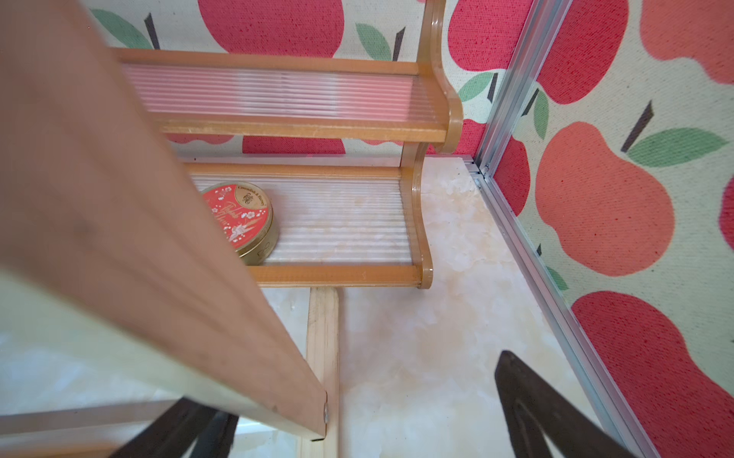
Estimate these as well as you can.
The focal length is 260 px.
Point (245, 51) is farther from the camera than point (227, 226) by 10.6 cm.
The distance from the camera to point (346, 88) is 26.1 cm.
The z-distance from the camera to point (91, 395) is 20.6 cm.
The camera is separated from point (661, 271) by 25.4 cm.
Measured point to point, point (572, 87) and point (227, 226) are 47.0 cm apart.
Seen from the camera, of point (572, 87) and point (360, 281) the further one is point (572, 87).
